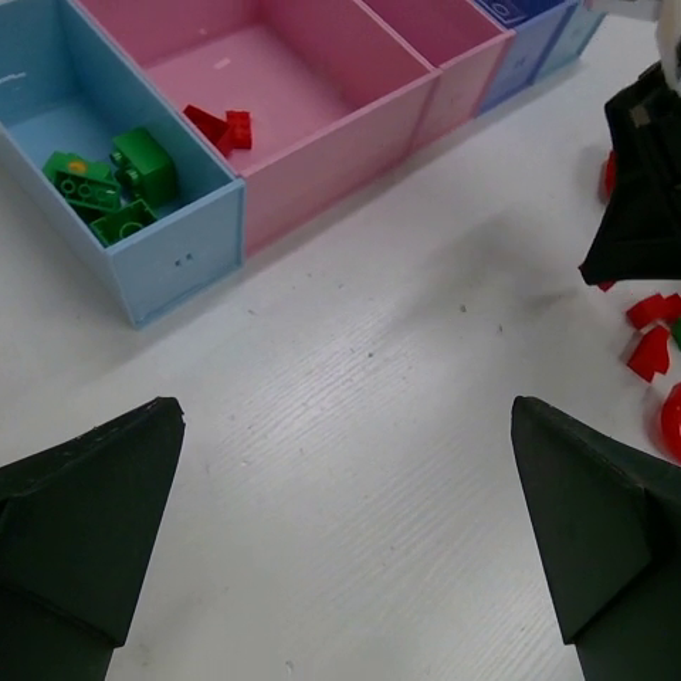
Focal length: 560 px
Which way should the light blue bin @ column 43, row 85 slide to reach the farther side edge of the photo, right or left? Right
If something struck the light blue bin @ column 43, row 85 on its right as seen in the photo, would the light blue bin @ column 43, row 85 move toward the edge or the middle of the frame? The edge
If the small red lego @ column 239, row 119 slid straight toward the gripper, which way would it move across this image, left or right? Right
